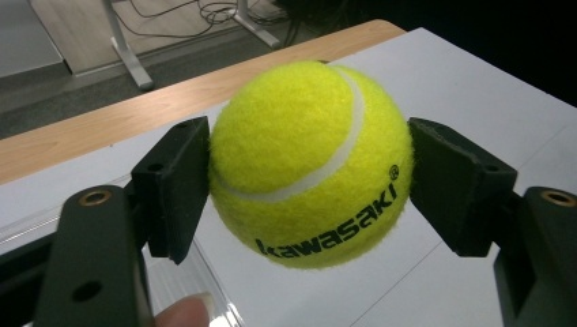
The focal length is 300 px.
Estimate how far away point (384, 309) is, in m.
0.244
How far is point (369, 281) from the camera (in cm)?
25.8
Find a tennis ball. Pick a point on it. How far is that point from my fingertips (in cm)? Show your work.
Where the fingertips would meet: pixel (301, 150), depth ≈ 10.8 cm
Tennis ball: pixel (310, 164), depth ≈ 6.4 cm
Ahead = object depth − fingertip depth = 6.4 − 10.8 = -4.4 cm
Right of the fingertips ≈ 0.0 cm
Down from the fingertips ≈ 0.5 cm
Total distance = √(ahead² + right² + down²) = √((-4.4)² + 0.0² + 0.5²) = 4.4 cm
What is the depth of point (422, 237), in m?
0.291
